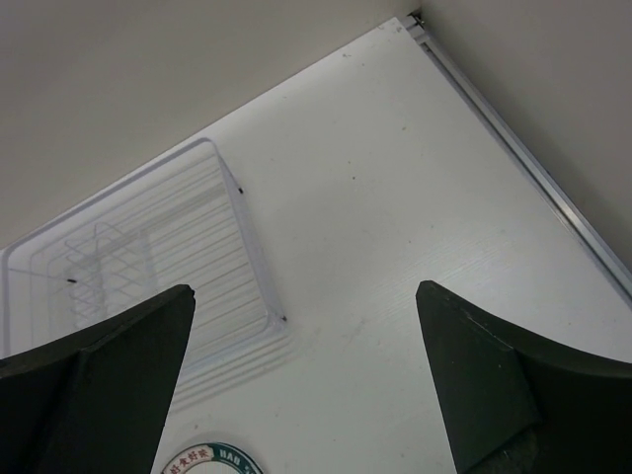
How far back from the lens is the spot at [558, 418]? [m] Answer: 0.061m
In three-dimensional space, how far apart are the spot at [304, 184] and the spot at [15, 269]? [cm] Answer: 60.3cm
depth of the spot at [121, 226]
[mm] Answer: 708mm
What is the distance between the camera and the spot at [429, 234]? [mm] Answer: 539mm
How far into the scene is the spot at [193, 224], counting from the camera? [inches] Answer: 26.1in
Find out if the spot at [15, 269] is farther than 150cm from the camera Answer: no
